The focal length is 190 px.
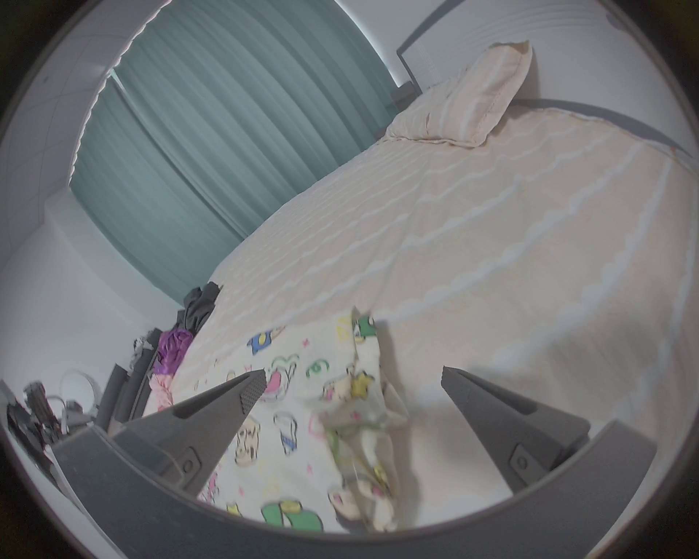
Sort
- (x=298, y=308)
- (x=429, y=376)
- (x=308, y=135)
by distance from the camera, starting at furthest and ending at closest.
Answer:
(x=308, y=135), (x=298, y=308), (x=429, y=376)

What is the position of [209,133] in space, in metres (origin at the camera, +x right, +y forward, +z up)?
(-1.073, 0.998, 1.130)

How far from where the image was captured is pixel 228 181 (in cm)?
127.4

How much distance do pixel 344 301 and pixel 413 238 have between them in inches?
4.53

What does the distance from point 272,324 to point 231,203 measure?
159.2 centimetres

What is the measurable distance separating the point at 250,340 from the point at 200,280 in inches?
89.22

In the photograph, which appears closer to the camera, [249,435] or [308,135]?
[249,435]

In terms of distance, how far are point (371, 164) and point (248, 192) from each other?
3.969 ft

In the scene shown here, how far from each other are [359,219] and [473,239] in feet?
0.72

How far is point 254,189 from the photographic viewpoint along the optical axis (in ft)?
4.45

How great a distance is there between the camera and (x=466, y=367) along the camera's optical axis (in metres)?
0.11

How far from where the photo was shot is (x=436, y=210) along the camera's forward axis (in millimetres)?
233

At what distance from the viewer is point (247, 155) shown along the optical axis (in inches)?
46.41

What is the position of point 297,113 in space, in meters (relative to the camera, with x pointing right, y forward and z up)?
(-0.368, 1.053, 1.195)

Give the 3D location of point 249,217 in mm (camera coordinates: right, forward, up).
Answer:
(-879, 1493, 551)

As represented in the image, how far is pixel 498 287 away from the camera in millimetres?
128

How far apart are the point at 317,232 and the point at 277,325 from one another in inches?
9.74

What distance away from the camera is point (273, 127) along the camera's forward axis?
108.9 centimetres

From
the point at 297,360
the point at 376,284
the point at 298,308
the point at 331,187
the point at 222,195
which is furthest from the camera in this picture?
the point at 222,195

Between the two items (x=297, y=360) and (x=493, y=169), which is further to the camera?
(x=493, y=169)

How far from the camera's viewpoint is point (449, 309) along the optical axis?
5.69 inches

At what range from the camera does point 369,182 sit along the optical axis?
0.47 m

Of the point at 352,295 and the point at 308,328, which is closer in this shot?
the point at 308,328
